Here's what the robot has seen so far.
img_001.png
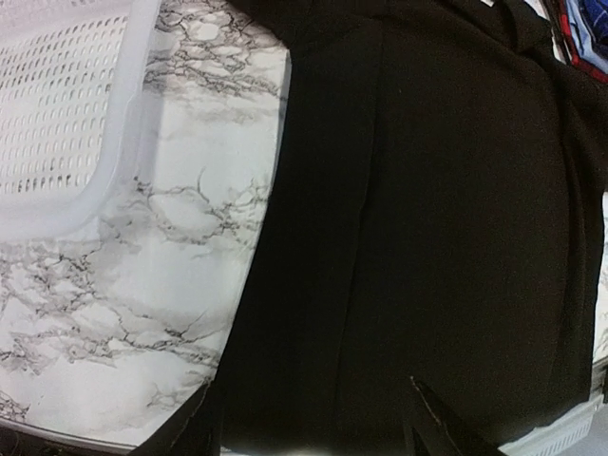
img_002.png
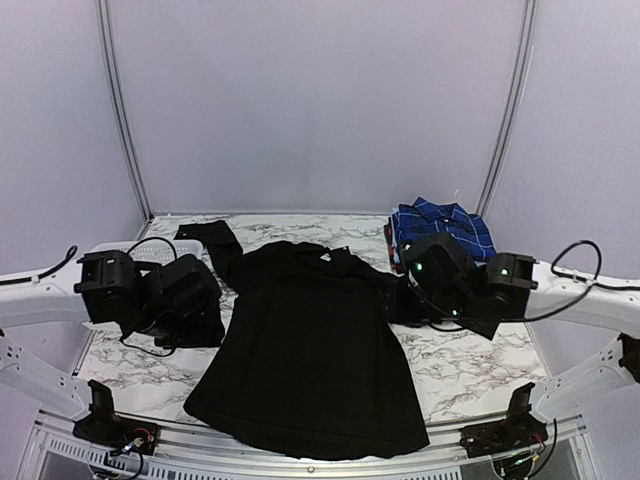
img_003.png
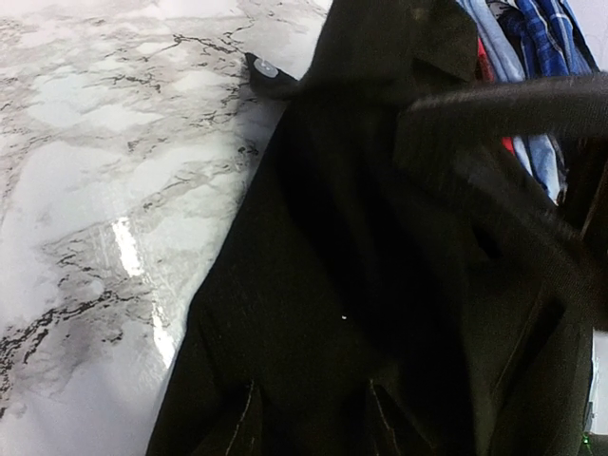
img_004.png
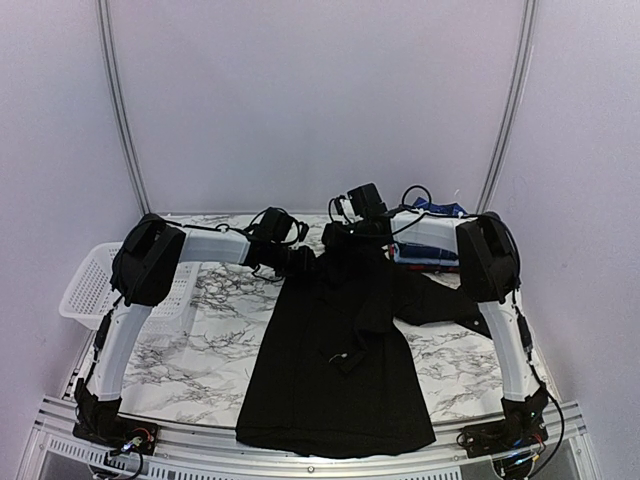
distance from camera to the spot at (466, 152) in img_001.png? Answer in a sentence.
The camera sees the spot at (466, 152) in img_001.png at a depth of 0.265 m.
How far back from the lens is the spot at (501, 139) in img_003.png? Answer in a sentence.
From the lens, the spot at (501, 139) in img_003.png is about 0.060 m away.
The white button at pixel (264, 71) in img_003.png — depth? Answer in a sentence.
The depth of the white button at pixel (264, 71) in img_003.png is 0.128 m.
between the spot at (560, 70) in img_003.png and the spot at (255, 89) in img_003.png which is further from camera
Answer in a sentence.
Ranking the spot at (560, 70) in img_003.png and the spot at (255, 89) in img_003.png by depth, the farther comes out as the spot at (560, 70) in img_003.png.
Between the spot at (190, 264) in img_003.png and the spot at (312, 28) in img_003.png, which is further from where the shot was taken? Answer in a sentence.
Of the spot at (312, 28) in img_003.png and the spot at (190, 264) in img_003.png, the more distant from the viewpoint is the spot at (312, 28) in img_003.png.
